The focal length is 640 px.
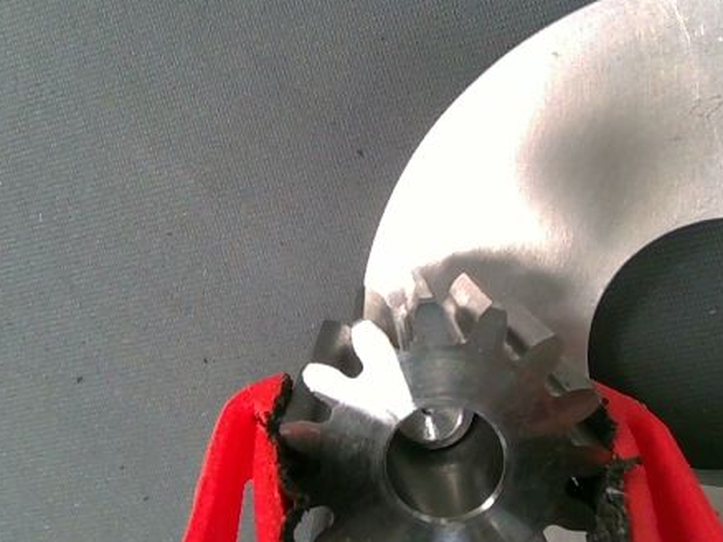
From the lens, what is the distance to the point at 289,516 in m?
0.074

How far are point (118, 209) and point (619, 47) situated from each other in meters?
0.101

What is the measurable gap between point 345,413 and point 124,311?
0.074 m

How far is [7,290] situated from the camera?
13.9 centimetres

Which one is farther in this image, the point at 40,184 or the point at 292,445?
the point at 40,184

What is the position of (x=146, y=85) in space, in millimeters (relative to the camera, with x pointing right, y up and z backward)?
(-43, 37, -127)

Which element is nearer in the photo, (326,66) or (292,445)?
(292,445)

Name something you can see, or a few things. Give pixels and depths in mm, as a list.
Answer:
- pin [439,422]: 87 mm
- disc [608,141]: 109 mm
- gear [439,460]: 86 mm

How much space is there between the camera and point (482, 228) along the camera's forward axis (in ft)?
0.379

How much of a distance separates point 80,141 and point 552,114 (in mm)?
93

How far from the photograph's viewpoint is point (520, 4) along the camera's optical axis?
0.115 metres

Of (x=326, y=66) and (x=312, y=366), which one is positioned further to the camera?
(x=326, y=66)

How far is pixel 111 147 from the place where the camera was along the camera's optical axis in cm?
13.0

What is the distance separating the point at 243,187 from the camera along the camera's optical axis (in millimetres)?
128

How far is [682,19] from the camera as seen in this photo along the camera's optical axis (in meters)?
0.104

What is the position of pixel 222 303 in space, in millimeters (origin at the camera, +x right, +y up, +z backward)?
(-29, -7, -133)

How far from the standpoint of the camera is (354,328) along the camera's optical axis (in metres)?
0.081

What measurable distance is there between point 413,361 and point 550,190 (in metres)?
0.049
